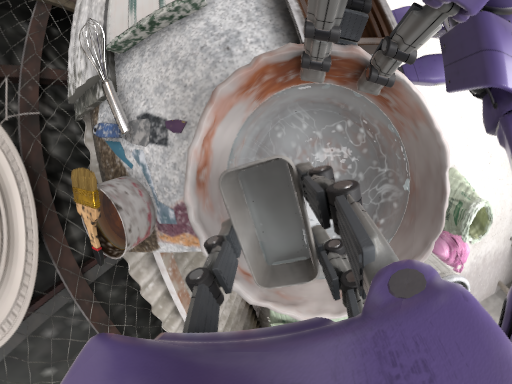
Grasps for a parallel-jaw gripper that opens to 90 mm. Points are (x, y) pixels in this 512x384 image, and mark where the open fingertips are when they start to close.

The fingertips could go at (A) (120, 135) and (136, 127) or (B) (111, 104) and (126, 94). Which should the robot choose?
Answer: B

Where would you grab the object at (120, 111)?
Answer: [[115, 124], [131, 89]]

